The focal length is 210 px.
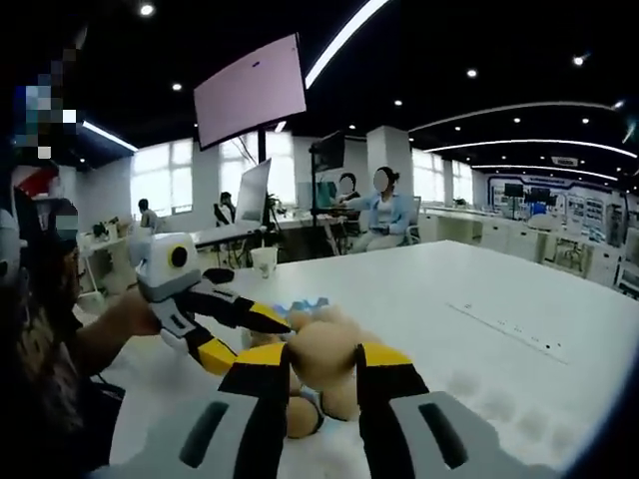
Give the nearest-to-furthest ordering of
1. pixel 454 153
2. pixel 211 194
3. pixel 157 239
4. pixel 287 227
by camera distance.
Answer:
pixel 157 239
pixel 287 227
pixel 211 194
pixel 454 153

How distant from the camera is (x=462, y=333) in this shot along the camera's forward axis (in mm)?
271

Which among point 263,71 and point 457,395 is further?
point 263,71

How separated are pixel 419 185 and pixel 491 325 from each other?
18.749 ft

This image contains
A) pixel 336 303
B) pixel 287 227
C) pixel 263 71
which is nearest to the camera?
pixel 336 303

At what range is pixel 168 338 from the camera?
14.5cm

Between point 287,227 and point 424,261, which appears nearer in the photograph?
point 424,261

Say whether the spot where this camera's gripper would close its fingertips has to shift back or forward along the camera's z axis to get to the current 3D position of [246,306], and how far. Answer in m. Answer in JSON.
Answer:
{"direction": "forward", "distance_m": 0.083}

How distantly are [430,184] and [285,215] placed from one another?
4.494m

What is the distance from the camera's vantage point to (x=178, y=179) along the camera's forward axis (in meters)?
3.812

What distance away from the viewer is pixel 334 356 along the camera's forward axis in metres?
0.099

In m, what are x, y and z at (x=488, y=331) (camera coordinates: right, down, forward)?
(0.283, 0.144, 0.256)

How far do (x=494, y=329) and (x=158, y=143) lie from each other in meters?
5.827

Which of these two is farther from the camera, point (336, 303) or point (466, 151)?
point (466, 151)

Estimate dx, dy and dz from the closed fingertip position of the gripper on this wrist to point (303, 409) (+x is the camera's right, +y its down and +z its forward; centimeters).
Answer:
(-2.7, 7.7, 0.6)

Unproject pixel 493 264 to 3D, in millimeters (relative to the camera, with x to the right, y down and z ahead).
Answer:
(610, 62, 571)

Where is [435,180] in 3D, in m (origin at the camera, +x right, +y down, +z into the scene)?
(3.267, -1.951, 5.264)

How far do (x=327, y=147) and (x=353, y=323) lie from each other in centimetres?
178.2

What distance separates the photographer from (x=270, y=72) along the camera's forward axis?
0.558 metres

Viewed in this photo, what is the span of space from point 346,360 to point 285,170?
472.8cm

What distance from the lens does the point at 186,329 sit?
0.507 feet

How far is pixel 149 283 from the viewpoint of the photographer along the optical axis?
0.157 m

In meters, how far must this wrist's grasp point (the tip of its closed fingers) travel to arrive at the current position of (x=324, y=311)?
0.163

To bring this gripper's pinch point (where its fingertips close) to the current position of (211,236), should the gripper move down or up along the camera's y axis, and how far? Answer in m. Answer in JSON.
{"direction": "up", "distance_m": 0.097}

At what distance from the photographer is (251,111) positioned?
2.170ft

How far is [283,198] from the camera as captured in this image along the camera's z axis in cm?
446.8

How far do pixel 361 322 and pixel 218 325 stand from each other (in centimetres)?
25.9
